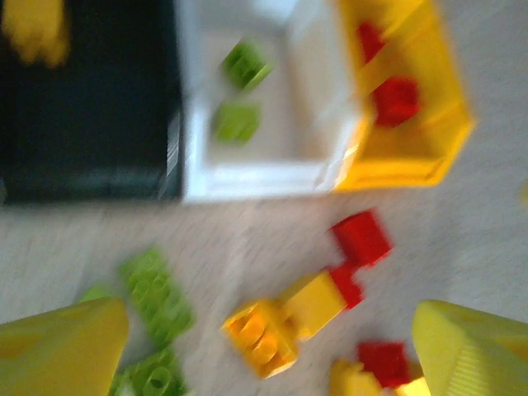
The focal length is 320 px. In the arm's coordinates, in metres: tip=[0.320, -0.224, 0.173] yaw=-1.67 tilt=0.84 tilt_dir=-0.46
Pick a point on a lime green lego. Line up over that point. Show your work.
Lime green lego: at (160, 301)
Where the gripper would land: (190, 303)
Error right in the picture ~ -0.022 m
Error up in the picture ~ 0.002 m
Picture right, in the arm's axes = (cos(yaw), sin(yaw)) = (cos(-1.67), sin(-1.67)) = (-0.099, -0.995)
Picture up, in the arm's axes = (-sin(yaw), cos(yaw)) = (0.995, -0.099)
Move = error right * picture right + error up * picture up = -0.022 * (-0.099, -0.995) + 0.002 * (0.995, -0.099) = (0.004, 0.022) m
New position = tip + move = (0.320, -0.224) + (0.004, 0.022) = (0.324, -0.202) m
Length of the move = sqrt(0.004**2 + 0.022**2) = 0.022 m
Already lined up (within 0.02 m)? 0.022 >= 0.02, so no
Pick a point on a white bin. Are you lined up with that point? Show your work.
White bin: at (308, 101)
Where the gripper would land: (190, 303)
Error right in the picture ~ 0.083 m
Error up in the picture ~ 0.168 m
Picture right, in the arm's axes = (cos(yaw), sin(yaw)) = (cos(-1.67), sin(-1.67)) = (-0.099, -0.995)
Picture up, in the arm's axes = (-sin(yaw), cos(yaw)) = (0.995, -0.099)
Move = error right * picture right + error up * picture up = 0.083 * (-0.099, -0.995) + 0.168 * (0.995, -0.099) = (0.159, -0.099) m
New position = tip + move = (0.320, -0.224) + (0.159, -0.099) = (0.479, -0.323) m
Length of the move = sqrt(0.159**2 + (-0.099)**2) = 0.187 m
Lined up (within 0.02 m)? 0.187 >= 0.02, so no
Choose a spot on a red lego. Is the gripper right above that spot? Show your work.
Red lego: at (364, 242)
Where the gripper would land: (190, 303)
Error right in the picture ~ 0.132 m
Error up in the picture ~ 0.048 m
Picture right, in the arm's axes = (cos(yaw), sin(yaw)) = (cos(-1.67), sin(-1.67)) = (-0.099, -0.995)
Picture up, in the arm's axes = (-sin(yaw), cos(yaw)) = (0.995, -0.099)
Move = error right * picture right + error up * picture up = 0.132 * (-0.099, -0.995) + 0.048 * (0.995, -0.099) = (0.035, -0.136) m
New position = tip + move = (0.320, -0.224) + (0.035, -0.136) = (0.355, -0.360) m
Length of the move = sqrt(0.035**2 + (-0.136)**2) = 0.140 m
Lined up (within 0.02 m)? 0.140 >= 0.02, so no
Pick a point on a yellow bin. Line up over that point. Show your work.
Yellow bin: at (422, 165)
Where the gripper would land: (190, 303)
Error right in the picture ~ 0.192 m
Error up in the picture ~ 0.121 m
Picture right, in the arm's axes = (cos(yaw), sin(yaw)) = (cos(-1.67), sin(-1.67)) = (-0.099, -0.995)
Picture up, in the arm's axes = (-sin(yaw), cos(yaw)) = (0.995, -0.099)
Move = error right * picture right + error up * picture up = 0.192 * (-0.099, -0.995) + 0.121 * (0.995, -0.099) = (0.101, -0.203) m
New position = tip + move = (0.320, -0.224) + (0.101, -0.203) = (0.421, -0.427) m
Length of the move = sqrt(0.101**2 + (-0.203)**2) = 0.227 m
Already lined up (within 0.02 m)? 0.227 >= 0.02, so no
